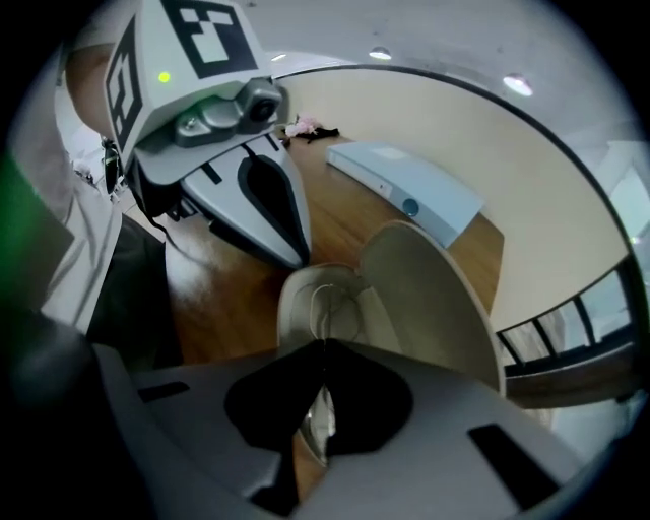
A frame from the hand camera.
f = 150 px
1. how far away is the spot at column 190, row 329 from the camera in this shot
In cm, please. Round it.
approx. 13cm
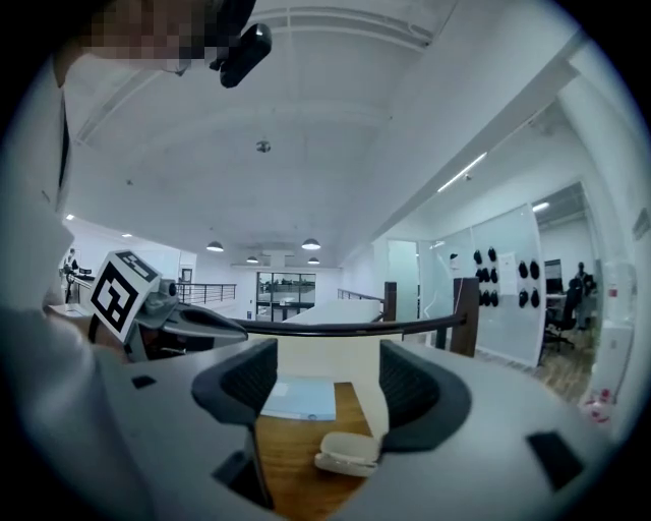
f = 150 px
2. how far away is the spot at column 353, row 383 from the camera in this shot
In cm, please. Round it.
approx. 68cm
